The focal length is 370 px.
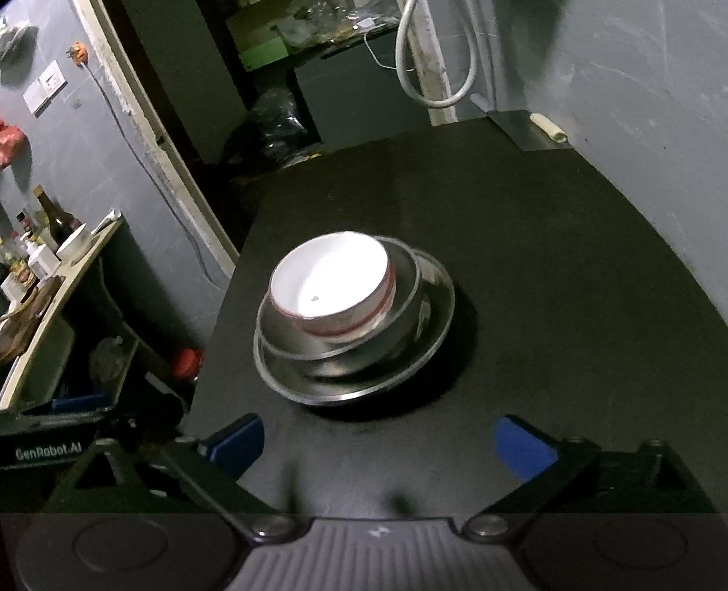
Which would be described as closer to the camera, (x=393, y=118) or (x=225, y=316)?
(x=225, y=316)

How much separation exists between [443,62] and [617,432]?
2.775 ft

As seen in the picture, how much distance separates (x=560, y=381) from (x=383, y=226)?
0.266 m

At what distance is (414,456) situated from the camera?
8.72 inches

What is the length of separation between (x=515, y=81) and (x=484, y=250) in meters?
0.464

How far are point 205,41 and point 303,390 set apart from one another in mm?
2130

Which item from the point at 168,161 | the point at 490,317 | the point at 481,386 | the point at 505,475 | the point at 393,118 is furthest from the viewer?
the point at 393,118

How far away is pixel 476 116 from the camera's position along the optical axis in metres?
0.805

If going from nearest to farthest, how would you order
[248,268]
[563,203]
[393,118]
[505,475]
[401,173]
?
1. [505,475]
2. [563,203]
3. [248,268]
4. [401,173]
5. [393,118]

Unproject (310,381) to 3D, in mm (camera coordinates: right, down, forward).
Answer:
(-38, 60, 251)

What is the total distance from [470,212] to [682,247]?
237mm

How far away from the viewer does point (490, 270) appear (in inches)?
12.65

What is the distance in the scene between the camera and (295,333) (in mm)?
265

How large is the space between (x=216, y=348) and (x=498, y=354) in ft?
0.896

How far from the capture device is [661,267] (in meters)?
0.260

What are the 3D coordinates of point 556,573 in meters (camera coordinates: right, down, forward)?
(0.027, 0.039, 0.036)

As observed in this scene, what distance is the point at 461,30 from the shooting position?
65.8 centimetres

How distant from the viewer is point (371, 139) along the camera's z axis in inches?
49.25

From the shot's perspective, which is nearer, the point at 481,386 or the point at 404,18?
the point at 481,386

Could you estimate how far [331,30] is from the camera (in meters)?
1.610

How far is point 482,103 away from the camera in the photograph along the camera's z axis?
611mm

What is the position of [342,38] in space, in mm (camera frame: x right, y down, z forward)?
(-92, -967, 1141)

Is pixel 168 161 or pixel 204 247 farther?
pixel 204 247
